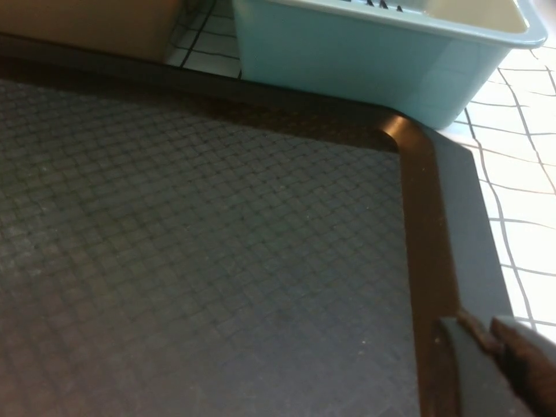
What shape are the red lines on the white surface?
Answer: The lines are dark, forming a grid
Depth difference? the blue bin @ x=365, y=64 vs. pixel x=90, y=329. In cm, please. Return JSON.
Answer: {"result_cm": 12.5}
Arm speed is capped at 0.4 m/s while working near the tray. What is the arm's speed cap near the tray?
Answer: 0.4 m/s
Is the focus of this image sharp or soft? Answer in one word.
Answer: Soft
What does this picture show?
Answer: A dark tray with a crosshatched base fills most of the view, with a light blue bin and part of a tan container behind it on a white surface with dark grid lines.
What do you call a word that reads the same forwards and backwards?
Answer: A palindrome
